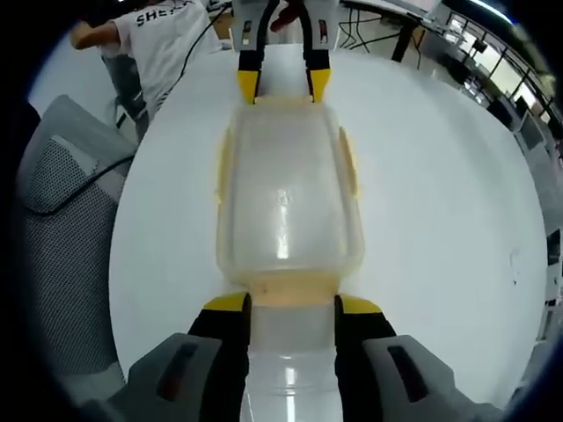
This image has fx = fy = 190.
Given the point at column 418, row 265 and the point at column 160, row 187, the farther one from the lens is the point at column 160, row 187.
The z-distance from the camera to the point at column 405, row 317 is twelve centimetres.
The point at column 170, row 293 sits thirteen centimetres from the camera.
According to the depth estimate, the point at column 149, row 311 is twelve centimetres from the camera.
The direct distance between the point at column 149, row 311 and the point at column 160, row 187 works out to twelve centimetres.
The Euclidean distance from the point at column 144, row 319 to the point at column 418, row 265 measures twenty-six centimetres.
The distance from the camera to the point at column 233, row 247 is fourteen centimetres.
